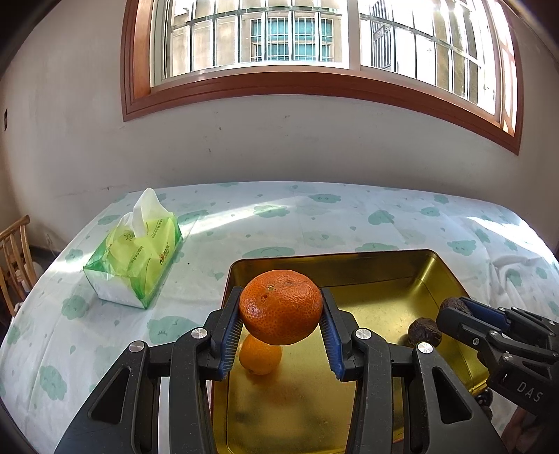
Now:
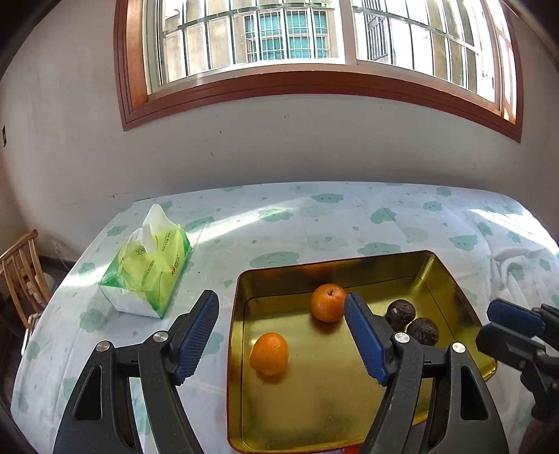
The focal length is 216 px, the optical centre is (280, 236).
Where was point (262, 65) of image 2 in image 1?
[266, 64]
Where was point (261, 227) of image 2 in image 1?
[256, 222]
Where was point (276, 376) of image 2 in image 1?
[268, 375]
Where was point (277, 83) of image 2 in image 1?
[280, 83]
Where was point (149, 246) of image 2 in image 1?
[138, 230]
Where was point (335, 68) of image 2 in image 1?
[338, 72]
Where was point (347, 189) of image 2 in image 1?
[344, 190]
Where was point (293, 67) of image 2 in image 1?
[297, 68]
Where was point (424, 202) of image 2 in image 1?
[422, 208]
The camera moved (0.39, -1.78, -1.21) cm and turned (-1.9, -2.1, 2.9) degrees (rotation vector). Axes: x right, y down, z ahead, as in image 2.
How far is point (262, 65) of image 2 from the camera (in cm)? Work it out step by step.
Same point in image 1: (266, 64)
Lens distortion: too large to triangulate
Depth by eye ≈ 50.5 cm
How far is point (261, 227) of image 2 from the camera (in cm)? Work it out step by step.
Same point in image 1: (256, 222)
Lens distortion: small
Corrected for the turn = (256, 222) rotated by (1.9, 2.1, -2.9) degrees = (263, 216)
Disparity in y = 216 - 227 = -11 px
Pixels from centre = 216 - 236 = -20 px
Depth = (focal length × move down - pixels from centre × move ahead) / disparity = (216 × (-1.78) - (-20) × (-1.21)) / (-11) = (-384.48 - 24.2) / (-11) = -408.68 / (-11) = 37.2 cm
